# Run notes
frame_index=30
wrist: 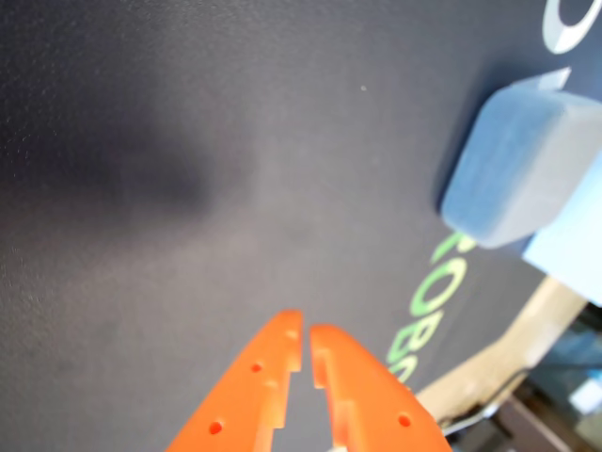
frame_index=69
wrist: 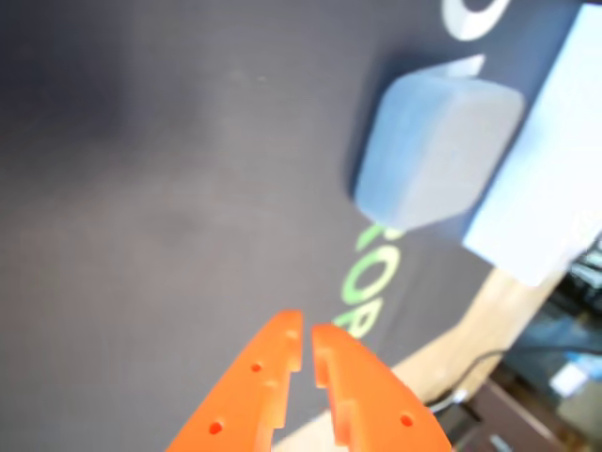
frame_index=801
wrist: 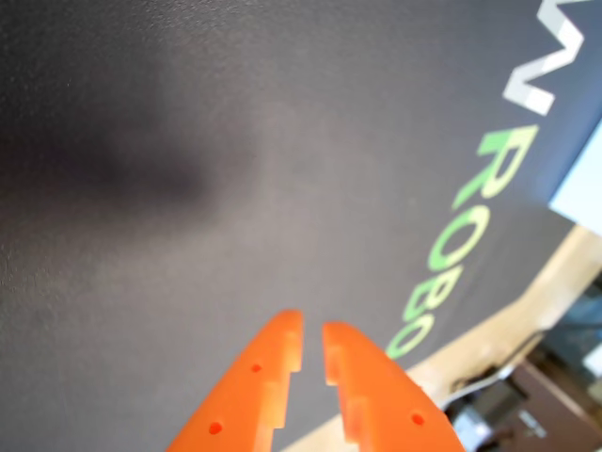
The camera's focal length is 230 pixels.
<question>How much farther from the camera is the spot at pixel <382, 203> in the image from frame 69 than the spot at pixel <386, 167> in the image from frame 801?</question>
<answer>23 mm.</answer>
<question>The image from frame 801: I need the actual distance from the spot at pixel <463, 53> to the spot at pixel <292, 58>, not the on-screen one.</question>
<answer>About 112 mm.</answer>
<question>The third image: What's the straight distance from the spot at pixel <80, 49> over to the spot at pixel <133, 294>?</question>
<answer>About 95 mm.</answer>
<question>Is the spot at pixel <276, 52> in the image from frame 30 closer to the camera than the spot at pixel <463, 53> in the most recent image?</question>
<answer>Yes.</answer>
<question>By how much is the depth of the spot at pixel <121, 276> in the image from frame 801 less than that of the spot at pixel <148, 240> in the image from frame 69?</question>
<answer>27 mm.</answer>
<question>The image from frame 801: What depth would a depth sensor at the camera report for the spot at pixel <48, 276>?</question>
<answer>About 89 mm.</answer>
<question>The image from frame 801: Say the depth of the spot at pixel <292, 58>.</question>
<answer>About 93 mm.</answer>
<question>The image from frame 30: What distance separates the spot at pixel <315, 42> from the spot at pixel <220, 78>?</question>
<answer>About 43 mm.</answer>
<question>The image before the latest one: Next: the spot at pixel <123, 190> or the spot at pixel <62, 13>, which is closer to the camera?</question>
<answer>The spot at pixel <62, 13>.</answer>
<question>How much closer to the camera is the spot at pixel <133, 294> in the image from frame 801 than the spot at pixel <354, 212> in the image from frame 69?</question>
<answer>86 mm.</answer>
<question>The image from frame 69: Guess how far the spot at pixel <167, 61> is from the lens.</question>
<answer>About 101 mm.</answer>
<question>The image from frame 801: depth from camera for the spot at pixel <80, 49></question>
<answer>About 66 mm.</answer>
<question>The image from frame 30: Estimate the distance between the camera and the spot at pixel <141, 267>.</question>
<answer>About 106 mm.</answer>
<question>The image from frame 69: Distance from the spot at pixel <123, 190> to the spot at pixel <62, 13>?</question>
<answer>About 69 mm.</answer>
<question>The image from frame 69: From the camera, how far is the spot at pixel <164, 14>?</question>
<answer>About 94 mm.</answer>
